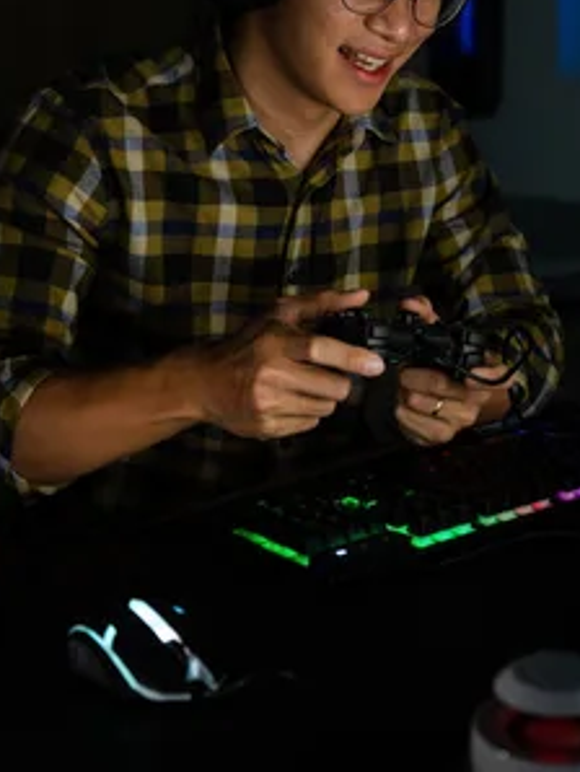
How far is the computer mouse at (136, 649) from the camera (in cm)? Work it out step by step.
Opposite edges: (67, 641), (225, 680)
Physical size ≈ 9.1 cm
Size in pixels = √((225 - 67)² + (680 - 641)²) = 163 px
Focal length ≈ 1480 px
Distance = focal length × physical size / size in pixels = 1480 × 9.1 / 163 = 82.6 cm
